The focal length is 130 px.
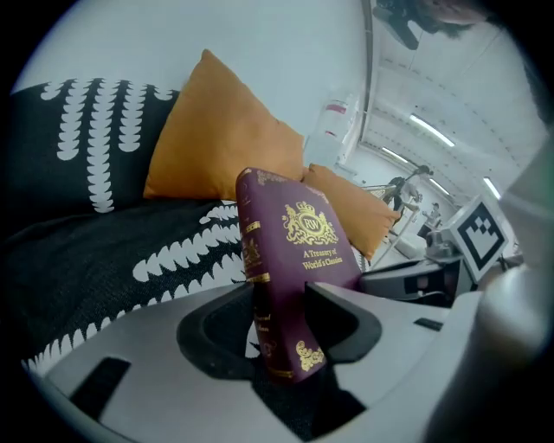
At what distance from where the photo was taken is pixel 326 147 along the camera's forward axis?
91.5 cm

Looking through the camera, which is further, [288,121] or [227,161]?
[288,121]

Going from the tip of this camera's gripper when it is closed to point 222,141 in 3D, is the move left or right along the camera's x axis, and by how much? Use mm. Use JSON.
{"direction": "left", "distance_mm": 133}

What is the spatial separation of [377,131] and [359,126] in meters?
0.774

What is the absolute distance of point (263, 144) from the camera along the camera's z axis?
33.6 centimetres

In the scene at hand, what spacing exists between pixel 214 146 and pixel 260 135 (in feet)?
0.453

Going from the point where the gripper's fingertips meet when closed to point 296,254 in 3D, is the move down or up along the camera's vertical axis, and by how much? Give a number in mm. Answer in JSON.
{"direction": "up", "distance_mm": 24}

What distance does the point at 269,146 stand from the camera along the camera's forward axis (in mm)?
353

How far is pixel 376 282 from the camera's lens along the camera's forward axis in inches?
5.23

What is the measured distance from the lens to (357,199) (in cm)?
38.0

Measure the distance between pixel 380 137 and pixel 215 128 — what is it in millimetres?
5536

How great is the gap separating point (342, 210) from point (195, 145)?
43.3 centimetres

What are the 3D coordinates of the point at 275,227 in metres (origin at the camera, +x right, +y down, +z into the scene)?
(-0.003, 0.006, 0.117)

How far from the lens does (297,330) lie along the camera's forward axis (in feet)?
0.289

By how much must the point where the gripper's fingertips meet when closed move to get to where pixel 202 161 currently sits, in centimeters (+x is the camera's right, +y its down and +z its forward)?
(-17.4, -18.6, 13.7)

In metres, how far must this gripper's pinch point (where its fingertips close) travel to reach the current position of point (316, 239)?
0.052

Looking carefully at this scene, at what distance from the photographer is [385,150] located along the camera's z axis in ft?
12.571

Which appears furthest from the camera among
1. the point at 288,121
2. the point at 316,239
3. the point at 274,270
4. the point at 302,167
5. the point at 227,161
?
the point at 288,121

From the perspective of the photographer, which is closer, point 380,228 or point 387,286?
point 387,286

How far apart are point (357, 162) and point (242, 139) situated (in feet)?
18.768

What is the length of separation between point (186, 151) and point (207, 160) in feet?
0.158

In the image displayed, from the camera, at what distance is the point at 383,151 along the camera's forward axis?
3.874 m

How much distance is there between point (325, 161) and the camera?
3.124 ft

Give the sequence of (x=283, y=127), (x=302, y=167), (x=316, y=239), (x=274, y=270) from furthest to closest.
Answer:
(x=302, y=167), (x=283, y=127), (x=316, y=239), (x=274, y=270)

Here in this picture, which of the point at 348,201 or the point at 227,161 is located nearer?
the point at 227,161

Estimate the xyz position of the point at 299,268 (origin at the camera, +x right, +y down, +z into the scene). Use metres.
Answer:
(0.019, 0.042, 0.112)

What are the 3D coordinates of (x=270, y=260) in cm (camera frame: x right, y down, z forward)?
(-0.7, 3.1, 10.4)
